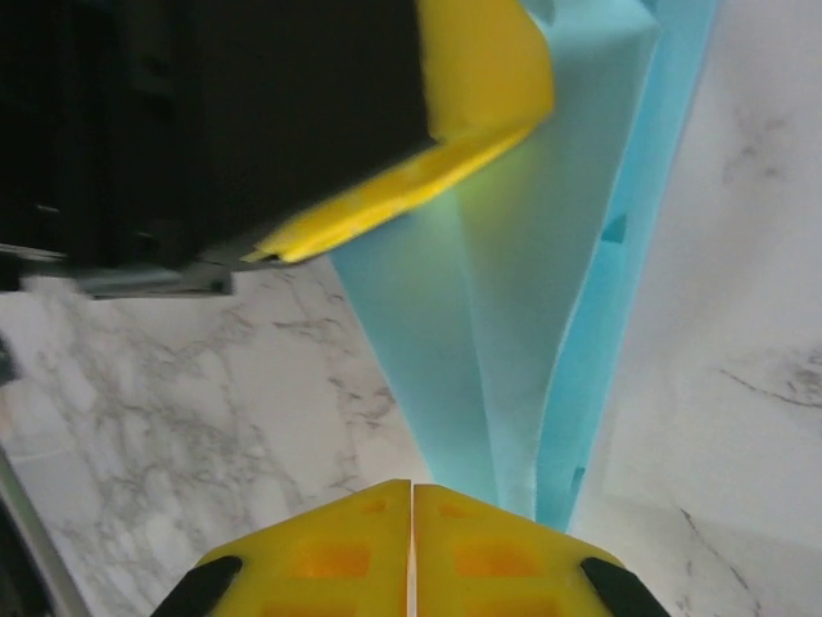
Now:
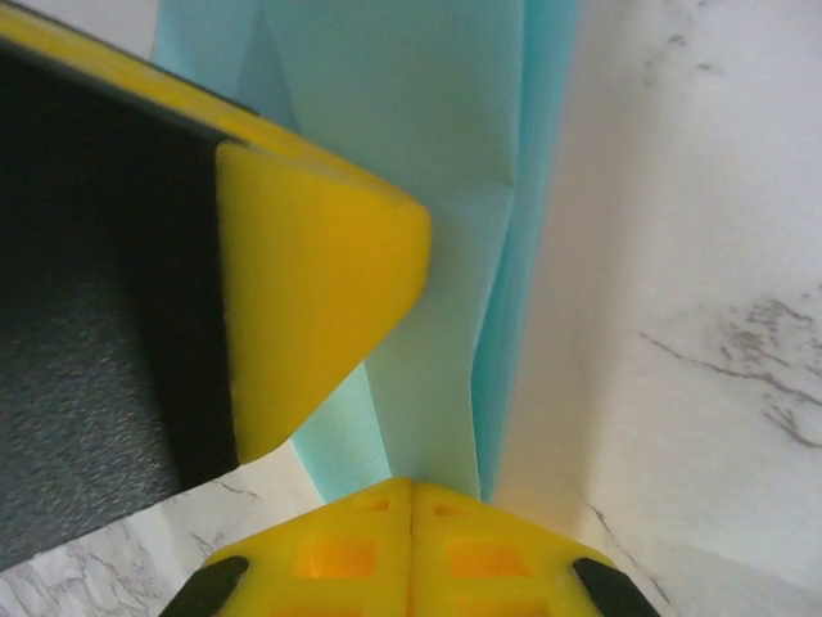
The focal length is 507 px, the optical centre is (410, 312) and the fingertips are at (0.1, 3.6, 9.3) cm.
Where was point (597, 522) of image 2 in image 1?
[685, 522]
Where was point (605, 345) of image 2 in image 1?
[691, 378]
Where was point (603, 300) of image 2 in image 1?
[689, 343]
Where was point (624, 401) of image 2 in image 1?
[707, 423]
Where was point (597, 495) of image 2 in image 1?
[685, 499]
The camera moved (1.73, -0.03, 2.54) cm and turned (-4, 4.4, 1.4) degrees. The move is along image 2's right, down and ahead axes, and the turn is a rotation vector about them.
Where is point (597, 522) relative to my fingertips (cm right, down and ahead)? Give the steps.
In image 1: (685, 522)
Lens distortion: small
Corrected for the turn = (685, 522) rotated by (4, -4.4, -1.4) degrees = (635, 469)
Disparity in y = 469 − 522 = -53 px
Pixels from centre = 469 − 312 = 157 px
Depth = (focal length × move down − pixels from centre × move ahead) / disparity = (507 × (-0.03) − 157 × 2.54) / (-53) = (-15.21 − 398.78) / (-53) = -413.99 / (-53) = 7.8 cm
Right of the camera = (x − centre x) × depth / focal length = (597 − 410) × 7.8 / 507 = 2.9 cm
Down from the camera = (y − centre y) × depth / focal length = (522 − 312) × 7.8 / 507 = 3.2 cm
Offset = (right, down, depth) − fingertips = (2.9, 3.2, 7.8) − (0.1, 3.6, 9.3) = (2.8, -0.4, -1.5) cm
Between the fingers? maybe
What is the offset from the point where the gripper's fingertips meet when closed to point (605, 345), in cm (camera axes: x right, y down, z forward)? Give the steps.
In image 1: (691, 378)
Lens distortion: small
Corrected for the turn = (691, 378) rotated by (4, -4.4, -1.4) degrees = (642, 334)
Disparity in x = 642 − 605 = 37 px
Pixels from centre = 642 − 410 = 232 px
Depth = (focal length × move right − pixels from centre × move ahead) / disparity = (507 × 1.73 − 232 × 2.54) / 37 = (877.11 − 589.28) / 37 = 287.83 / 37 = 7.8 cm
Right of the camera = (x − centre x) × depth / focal length = (605 − 410) × 7.8 / 507 = 3.0 cm
Down from the camera = (y − centre y) × depth / focal length = (345 − 312) × 7.8 / 507 = 0.5 cm
Offset = (right, down, depth) − fingertips = (3.0, 0.5, 7.8) − (0.1, 3.6, 9.3) = (2.9, -3.1, -1.5) cm
Between the fingers? no
